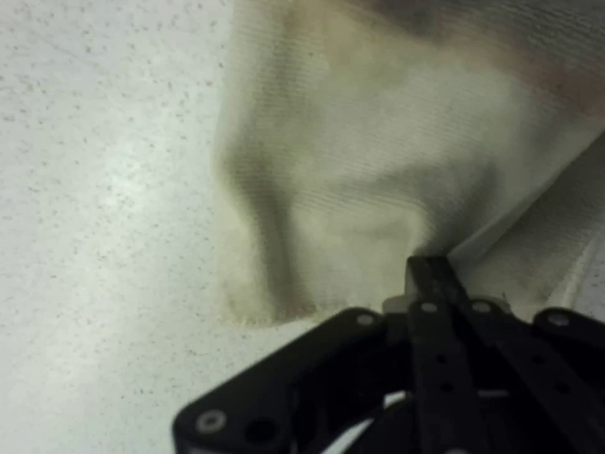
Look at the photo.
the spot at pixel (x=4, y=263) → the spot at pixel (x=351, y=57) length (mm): 209
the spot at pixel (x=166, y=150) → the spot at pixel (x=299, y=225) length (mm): 68
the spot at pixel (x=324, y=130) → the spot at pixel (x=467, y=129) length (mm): 51
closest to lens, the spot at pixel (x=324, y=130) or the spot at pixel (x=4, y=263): spot at pixel (x=324, y=130)
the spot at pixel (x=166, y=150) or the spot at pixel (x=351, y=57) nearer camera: spot at pixel (x=351, y=57)
